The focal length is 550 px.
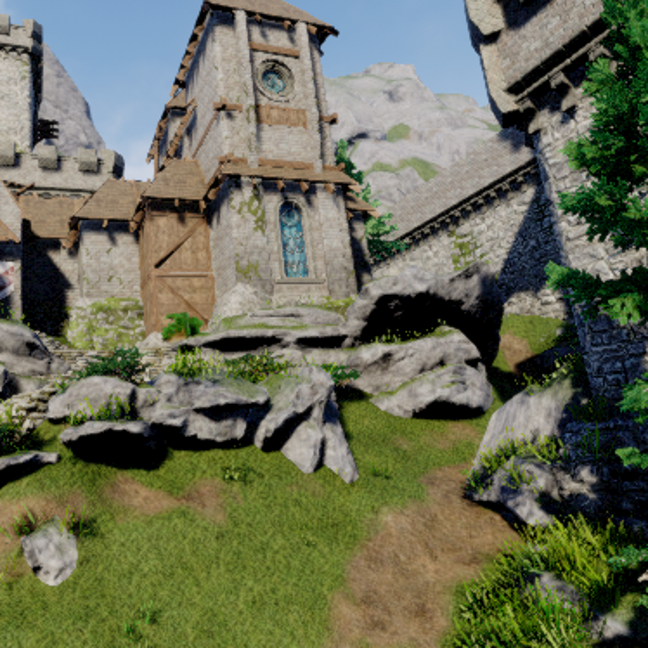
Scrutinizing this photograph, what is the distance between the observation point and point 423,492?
14657mm

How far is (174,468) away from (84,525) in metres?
2.73

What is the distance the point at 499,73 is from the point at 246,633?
45.7ft

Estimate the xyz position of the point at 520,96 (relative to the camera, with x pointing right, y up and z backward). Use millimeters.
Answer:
(4751, 5638, -13955)

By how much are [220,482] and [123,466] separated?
235 cm

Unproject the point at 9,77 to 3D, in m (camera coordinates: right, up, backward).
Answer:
(-28.19, 22.15, -45.66)

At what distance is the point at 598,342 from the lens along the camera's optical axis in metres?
12.9

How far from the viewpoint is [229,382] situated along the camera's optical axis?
585 inches

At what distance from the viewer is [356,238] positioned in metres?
30.9

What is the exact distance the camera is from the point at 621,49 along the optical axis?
815 cm

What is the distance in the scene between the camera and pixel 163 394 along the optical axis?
1390 centimetres

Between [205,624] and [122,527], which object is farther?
[122,527]

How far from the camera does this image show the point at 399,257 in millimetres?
41406

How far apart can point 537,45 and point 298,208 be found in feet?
47.8

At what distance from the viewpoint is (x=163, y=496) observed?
12653mm

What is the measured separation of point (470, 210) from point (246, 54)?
53.6 ft

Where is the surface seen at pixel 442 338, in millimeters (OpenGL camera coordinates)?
(4230, -472, -21033)

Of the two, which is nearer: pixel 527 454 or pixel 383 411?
pixel 527 454

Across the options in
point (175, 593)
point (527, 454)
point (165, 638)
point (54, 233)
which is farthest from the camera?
point (54, 233)

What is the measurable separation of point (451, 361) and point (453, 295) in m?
2.90

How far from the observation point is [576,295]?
828cm

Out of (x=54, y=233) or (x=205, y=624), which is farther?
(x=54, y=233)

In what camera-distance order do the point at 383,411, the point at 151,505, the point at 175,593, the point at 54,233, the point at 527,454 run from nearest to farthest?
the point at 175,593, the point at 151,505, the point at 527,454, the point at 383,411, the point at 54,233
